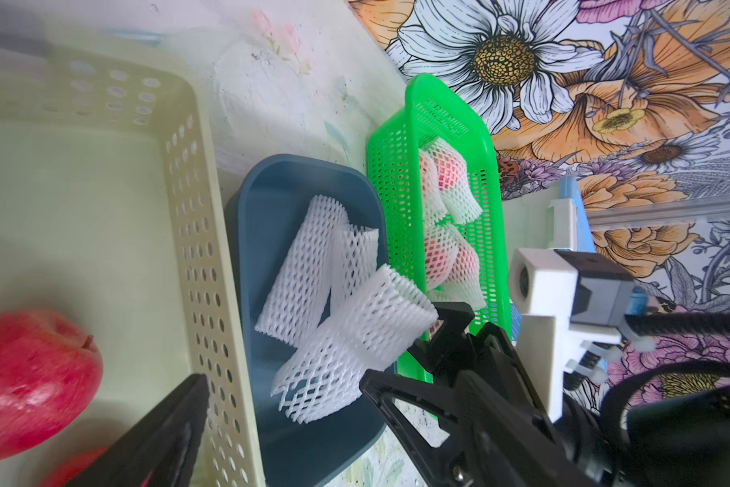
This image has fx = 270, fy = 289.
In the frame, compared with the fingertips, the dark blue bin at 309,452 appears lower.
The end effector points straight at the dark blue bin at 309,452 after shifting 2 centimetres to the left and 18 centimetres down.
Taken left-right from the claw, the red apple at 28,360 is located 14 centimetres to the left.
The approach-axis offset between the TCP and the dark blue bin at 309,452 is 7 centimetres.
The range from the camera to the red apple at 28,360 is 12 centimetres.
